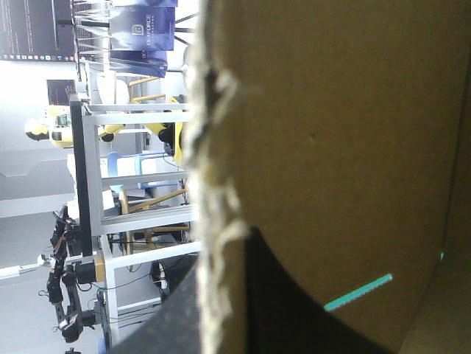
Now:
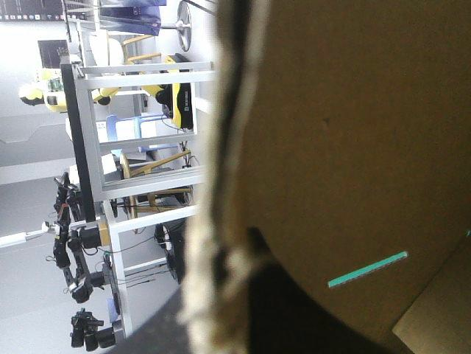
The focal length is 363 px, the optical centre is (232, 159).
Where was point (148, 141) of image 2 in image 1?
[148, 177]
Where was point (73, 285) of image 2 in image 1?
[64, 322]
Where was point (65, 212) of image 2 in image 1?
[63, 245]
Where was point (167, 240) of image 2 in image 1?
[162, 278]
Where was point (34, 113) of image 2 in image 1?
[37, 148]
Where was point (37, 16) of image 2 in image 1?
[47, 57]
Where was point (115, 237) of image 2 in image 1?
[110, 272]
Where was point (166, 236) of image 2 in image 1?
[162, 274]
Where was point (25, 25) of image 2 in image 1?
[35, 65]
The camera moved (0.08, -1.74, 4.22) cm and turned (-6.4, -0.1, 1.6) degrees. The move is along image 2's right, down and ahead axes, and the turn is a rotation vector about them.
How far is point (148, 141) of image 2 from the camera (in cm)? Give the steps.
Match in image 1: (148, 177)
Lens distortion: small
Corrected for the turn = (148, 177) rotated by (6.4, 0.1, -1.6) degrees = (149, 139)
Parallax in y = 139 - 141 = -2 px, too small to triangulate
Depth by eye ≈ 339.6 cm
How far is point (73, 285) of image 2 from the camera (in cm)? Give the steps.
Match in image 1: (64, 322)
Lens distortion: small
Corrected for the turn = (64, 322) rotated by (6.4, 0.1, -1.6) degrees = (76, 280)
Parallax in y = 280 - 285 = -5 px, too small to triangulate
Depth by eye ≈ 210.6 cm
